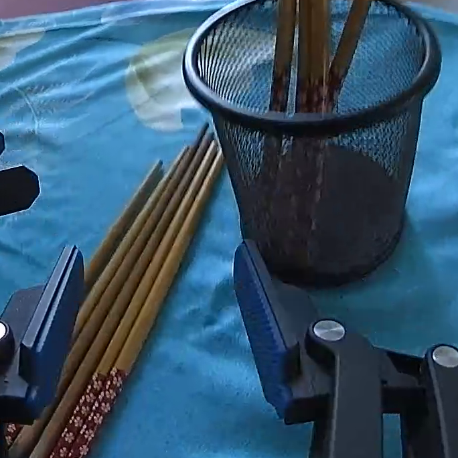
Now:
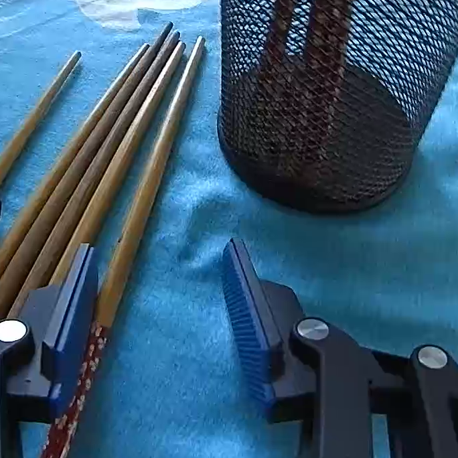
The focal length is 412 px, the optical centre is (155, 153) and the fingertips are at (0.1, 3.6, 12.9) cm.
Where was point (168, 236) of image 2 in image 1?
[196, 308]
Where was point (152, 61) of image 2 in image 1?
[191, 160]
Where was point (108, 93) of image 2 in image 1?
[155, 192]
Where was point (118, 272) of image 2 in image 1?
[141, 326]
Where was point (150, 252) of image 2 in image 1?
[177, 319]
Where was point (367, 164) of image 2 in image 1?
[355, 241]
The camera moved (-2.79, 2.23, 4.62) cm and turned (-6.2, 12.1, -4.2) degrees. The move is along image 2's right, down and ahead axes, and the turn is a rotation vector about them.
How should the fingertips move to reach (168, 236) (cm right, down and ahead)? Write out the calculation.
In image 1: (196, 308)
Lens distortion: small
With the camera's turn undone = (196, 308) rotated by (6.2, -12.1, 4.2) degrees = (99, 259)
Disparity in x = 99 − 168 = -69 px
Pixels from centre = 99 − 155 = -56 px
Depth = (focal length × move right − pixels from centre × move ahead) ÷ disparity = (412 × (-2.79) − (-56) × 4.62) ÷ (-69) = (-1149.48 − (-258.72)) ÷ (-69) = -890.76 ÷ (-69) = 12.9 cm
Right of the camera = (x − centre x) × depth ÷ focal length = (168 − 155) × 12.9 ÷ 412 = 0.4 cm
Down from the camera = (y − centre y) × depth ÷ focal length = (236 − 153) × 12.9 ÷ 412 = 2.6 cm
From the fingertips = (right, down, depth) − fingertips = (0.4, 2.6, 12.9) − (0.1, 3.6, 12.9) = (0.3, -1.0, 0.0) cm
Between the fingers? yes
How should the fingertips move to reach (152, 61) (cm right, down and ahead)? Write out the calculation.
In image 1: (191, 160)
Lens distortion: small
With the camera's turn undone = (191, 160) rotated by (6.2, -12.1, 4.2) degrees = (105, 115)
Disparity in y = 115 − 61 = 54 px
Pixels from centre = 115 − 153 = -38 px
Depth = (focal length × move down − pixels from centre × move ahead) ÷ disparity = (412 × 2.23 − (-38) × 4.62) ÷ 54 = (918.76 − (-175.56)) ÷ 54 = 1094.32 ÷ 54 = 20.3 cm
Right of the camera = (x − centre x) × depth ÷ focal length = (152 − 155) × 20.3 ÷ 412 = -0.1 cm
Down from the camera = (y − centre y) × depth ÷ focal length = (61 − 153) × 20.3 ÷ 412 = -4.5 cm
From the fingertips = (right, down, depth) − fingertips = (-0.1, -4.5, 20.3) − (0.1, 3.6, 12.9) = (-0.2, -8.1, 7.4) cm
Between the fingers? no
